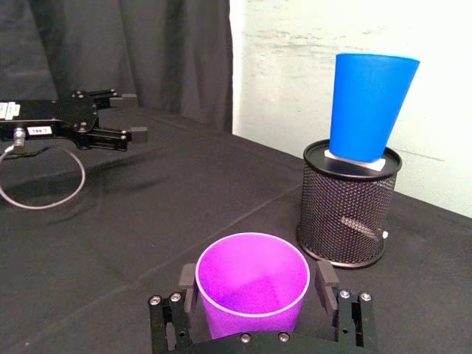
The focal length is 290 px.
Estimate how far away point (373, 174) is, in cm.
23.1
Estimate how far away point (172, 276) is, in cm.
26.4
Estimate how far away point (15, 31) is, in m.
0.60
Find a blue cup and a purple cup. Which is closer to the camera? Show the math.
Blue cup: at (372, 82), depth ≈ 21.3 cm
Purple cup: at (253, 274), depth ≈ 17.0 cm
Comparison: 17.0 < 21.3
Closer to the camera: purple cup
